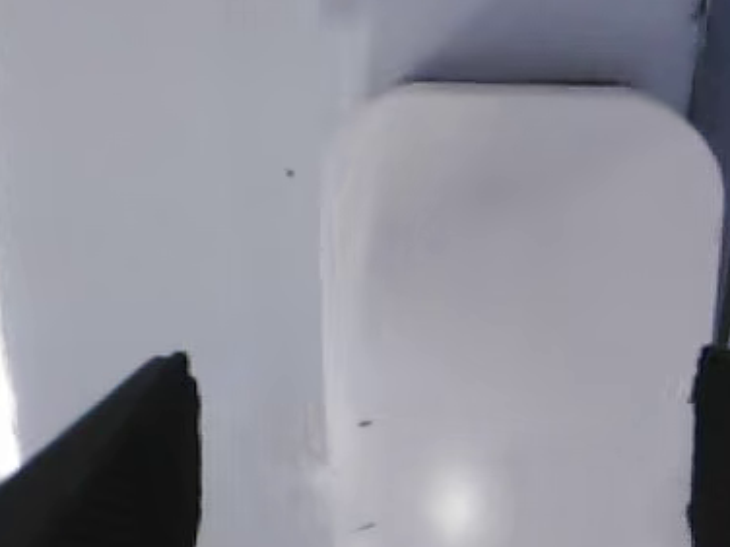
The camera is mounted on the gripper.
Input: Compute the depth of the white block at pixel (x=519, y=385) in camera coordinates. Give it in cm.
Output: 16.1 cm
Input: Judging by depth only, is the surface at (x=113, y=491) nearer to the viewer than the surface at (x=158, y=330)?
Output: Yes
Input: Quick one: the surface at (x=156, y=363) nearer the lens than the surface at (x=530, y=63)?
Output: Yes
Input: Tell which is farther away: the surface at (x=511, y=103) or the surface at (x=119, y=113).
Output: The surface at (x=119, y=113)
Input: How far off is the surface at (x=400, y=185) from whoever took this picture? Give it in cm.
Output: 14.9 cm
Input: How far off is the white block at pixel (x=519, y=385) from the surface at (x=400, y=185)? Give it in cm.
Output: 4.1 cm
